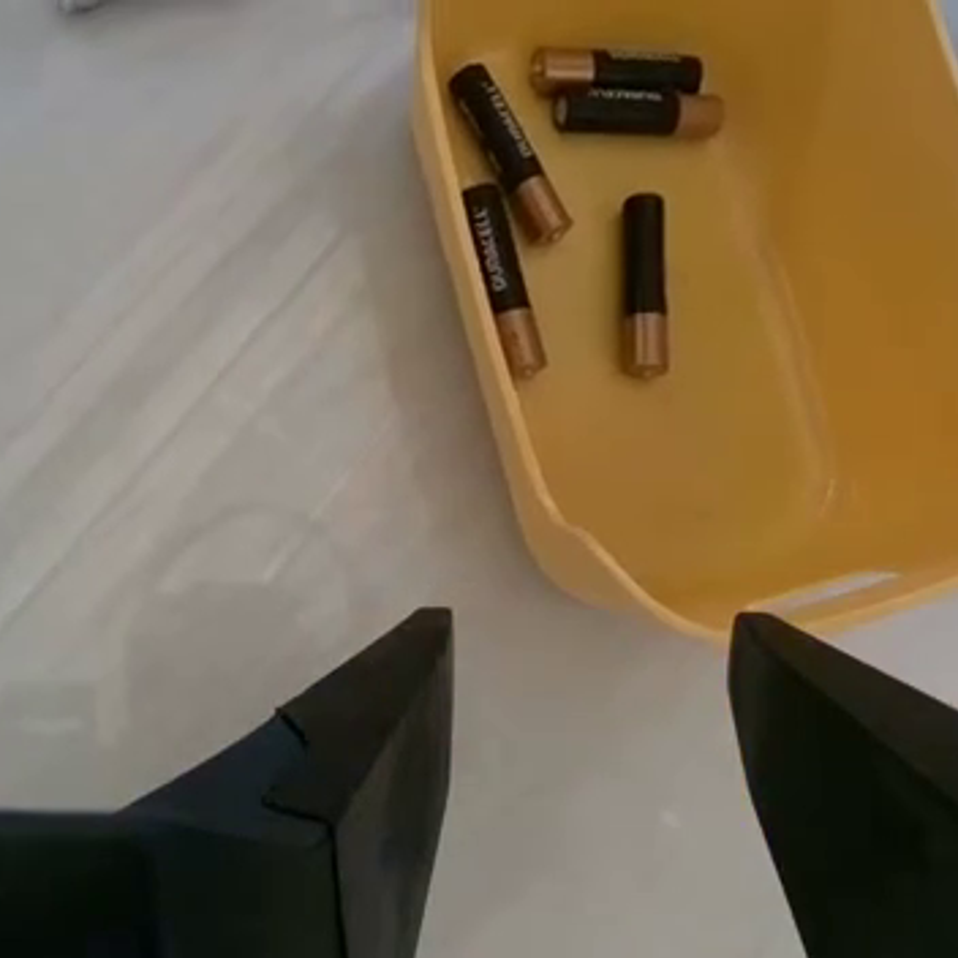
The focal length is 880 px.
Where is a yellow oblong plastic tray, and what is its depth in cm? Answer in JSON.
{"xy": [820, 477], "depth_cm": 21.9}
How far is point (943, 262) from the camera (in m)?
0.186
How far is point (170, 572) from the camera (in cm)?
17.5
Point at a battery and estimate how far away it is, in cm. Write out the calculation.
Location: (474, 91)
Endpoints: (463, 68), (556, 237)
Size in pixels = sqrt((556 - 463)^2 + (237 - 68)^2) = 193 px
True size ≈ 4.4 cm
Depth = focal length * true size / size in pixels = 880 * 4.4 / 193 = 20.1 cm
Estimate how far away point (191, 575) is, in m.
0.177
